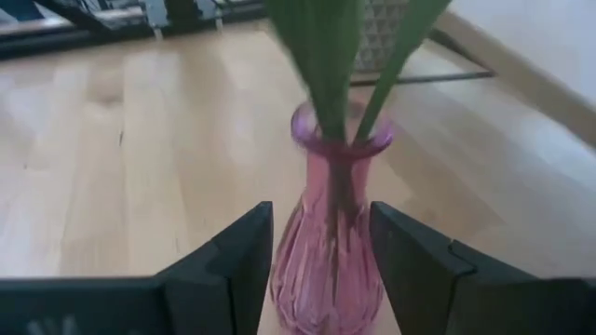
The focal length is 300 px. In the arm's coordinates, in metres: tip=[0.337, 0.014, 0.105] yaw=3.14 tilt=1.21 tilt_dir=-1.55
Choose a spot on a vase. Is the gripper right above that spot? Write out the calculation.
Vase: pixel (326, 284)
Where the gripper would land: (325, 276)
Offset right in the picture ≈ 0.000 m
Offset up in the picture ≈ 0.000 m
Picture right, in the arm's axes = (cos(yaw), sin(yaw)) = (cos(3.14), sin(3.14)) = (-1.000, 0.002)
Picture up, in the arm's axes = (-sin(yaw), cos(yaw)) = (-0.002, -1.000)
Move = offset right · picture right + offset up · picture up = 0.000 · (-1.000, 0.002) + 0.000 · (-0.002, -1.000) = (0.000, 0.000) m
New position = tip + move = (0.337, 0.014) + (0.000, 0.000) = (0.337, 0.014) m
Length of the move = √(0.000² + 0.000²) = 0.000 m
Lined up (within 0.02 m)? 0.000 < 0.02, so yes
